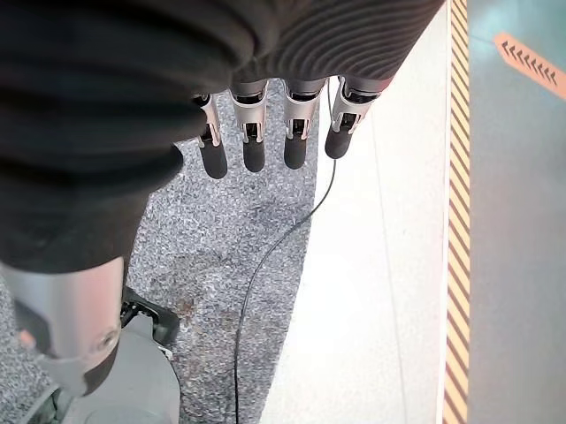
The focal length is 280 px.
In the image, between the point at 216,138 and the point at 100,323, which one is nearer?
the point at 100,323

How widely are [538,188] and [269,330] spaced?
105.7 centimetres

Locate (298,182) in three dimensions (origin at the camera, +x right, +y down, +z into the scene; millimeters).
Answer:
(62, -102, 627)

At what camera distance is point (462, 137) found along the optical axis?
0.882m

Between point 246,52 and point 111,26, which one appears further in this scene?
point 246,52

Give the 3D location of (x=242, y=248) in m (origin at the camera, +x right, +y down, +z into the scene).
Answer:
(-0.057, 0.043, 0.553)

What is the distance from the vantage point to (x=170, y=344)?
47.7 centimetres

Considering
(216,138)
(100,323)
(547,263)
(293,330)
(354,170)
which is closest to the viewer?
(100,323)

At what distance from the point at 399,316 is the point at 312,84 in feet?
2.172

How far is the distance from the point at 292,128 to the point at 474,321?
2.727 feet

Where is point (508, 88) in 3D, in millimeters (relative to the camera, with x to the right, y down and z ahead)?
(885, -521, 1029)

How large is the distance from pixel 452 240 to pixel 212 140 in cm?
82.1

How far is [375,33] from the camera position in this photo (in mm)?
74

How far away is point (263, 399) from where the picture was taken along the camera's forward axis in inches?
20.38

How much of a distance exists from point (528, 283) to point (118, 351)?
1.079 meters

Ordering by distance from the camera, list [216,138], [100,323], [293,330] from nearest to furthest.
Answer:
[100,323] < [216,138] < [293,330]

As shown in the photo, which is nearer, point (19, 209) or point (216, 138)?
point (19, 209)

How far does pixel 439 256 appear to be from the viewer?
0.739 meters

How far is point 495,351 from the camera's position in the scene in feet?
2.418

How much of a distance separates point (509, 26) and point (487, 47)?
0.265 metres

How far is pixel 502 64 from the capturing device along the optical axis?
105.7 centimetres

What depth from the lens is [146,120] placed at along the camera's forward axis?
1.94 inches

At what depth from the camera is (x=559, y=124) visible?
1.084 metres
